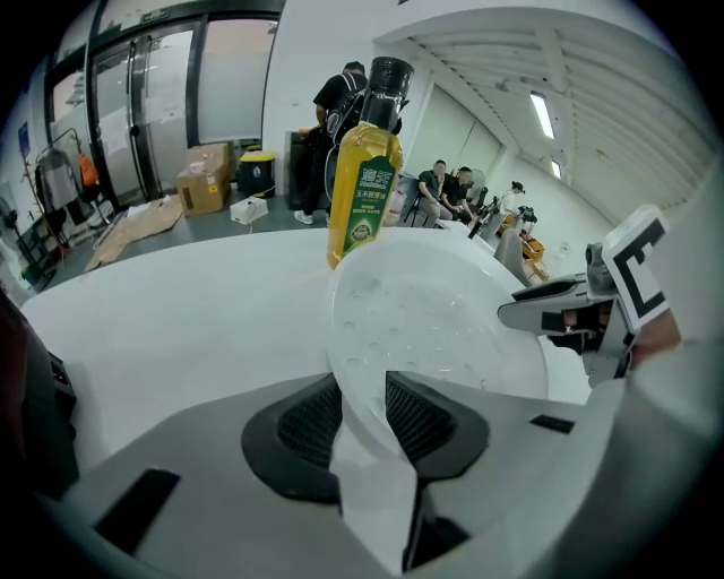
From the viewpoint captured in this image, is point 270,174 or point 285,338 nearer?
point 285,338

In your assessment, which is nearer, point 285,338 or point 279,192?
point 285,338

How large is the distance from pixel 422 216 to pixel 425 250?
10.108 feet

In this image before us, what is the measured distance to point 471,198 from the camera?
161.28 inches

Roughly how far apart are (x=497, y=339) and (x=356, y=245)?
0.586 ft

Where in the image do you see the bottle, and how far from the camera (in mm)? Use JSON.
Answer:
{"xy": [368, 171], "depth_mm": 121}

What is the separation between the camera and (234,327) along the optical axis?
0.128 m

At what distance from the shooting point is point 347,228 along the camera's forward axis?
157 mm

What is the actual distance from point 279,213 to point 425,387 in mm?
2091

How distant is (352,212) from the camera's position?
14.6 cm

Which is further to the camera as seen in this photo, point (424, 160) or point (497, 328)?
point (424, 160)

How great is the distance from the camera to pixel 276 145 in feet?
5.554

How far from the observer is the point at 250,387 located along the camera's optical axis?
10.2cm

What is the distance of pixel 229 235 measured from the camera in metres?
1.298

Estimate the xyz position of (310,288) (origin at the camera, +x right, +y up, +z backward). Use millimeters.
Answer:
(-56, 0, -175)

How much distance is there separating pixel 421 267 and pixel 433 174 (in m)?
3.026

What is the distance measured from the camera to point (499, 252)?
1.477 feet

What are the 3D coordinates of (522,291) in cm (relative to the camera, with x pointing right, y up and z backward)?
(20.8, -0.3, -17.7)
